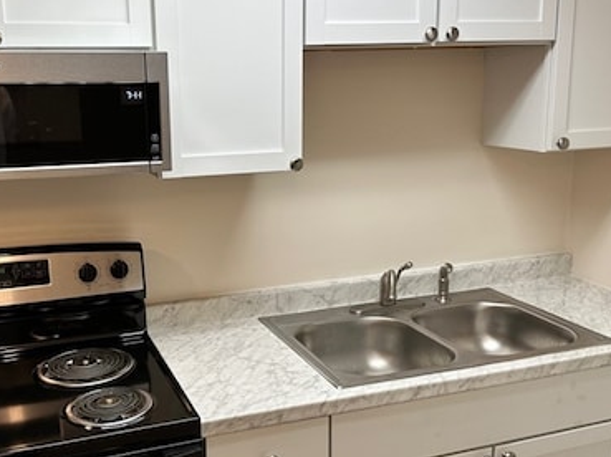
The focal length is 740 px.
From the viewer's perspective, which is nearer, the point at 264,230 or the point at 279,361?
the point at 279,361

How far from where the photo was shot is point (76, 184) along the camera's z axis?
6.42 ft

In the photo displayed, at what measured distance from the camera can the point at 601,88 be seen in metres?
2.21

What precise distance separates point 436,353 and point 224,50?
3.30 ft

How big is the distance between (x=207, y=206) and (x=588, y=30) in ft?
3.89

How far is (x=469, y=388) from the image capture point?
180 cm

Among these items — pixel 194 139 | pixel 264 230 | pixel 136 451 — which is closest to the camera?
pixel 136 451

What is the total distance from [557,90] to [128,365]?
1.41 metres

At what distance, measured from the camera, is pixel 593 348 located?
1.97 meters

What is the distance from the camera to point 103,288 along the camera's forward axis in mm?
1953

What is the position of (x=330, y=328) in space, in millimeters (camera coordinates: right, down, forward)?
(72, 301, 2214)

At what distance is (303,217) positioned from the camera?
225 cm

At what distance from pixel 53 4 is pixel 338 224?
1.09 metres

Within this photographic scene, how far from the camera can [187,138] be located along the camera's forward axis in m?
1.76

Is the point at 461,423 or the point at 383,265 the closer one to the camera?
the point at 461,423

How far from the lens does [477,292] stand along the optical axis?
8.16 ft

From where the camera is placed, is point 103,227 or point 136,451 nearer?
point 136,451

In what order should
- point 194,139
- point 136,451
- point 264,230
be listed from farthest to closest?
point 264,230 → point 194,139 → point 136,451

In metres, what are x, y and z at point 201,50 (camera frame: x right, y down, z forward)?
(-0.25, -0.42, 1.73)

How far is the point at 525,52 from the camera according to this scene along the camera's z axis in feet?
7.30

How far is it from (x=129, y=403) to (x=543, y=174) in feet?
5.43

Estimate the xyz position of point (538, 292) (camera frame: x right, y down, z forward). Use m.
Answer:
(0.76, 0.21, 2.48)

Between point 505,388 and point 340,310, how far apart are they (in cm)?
60
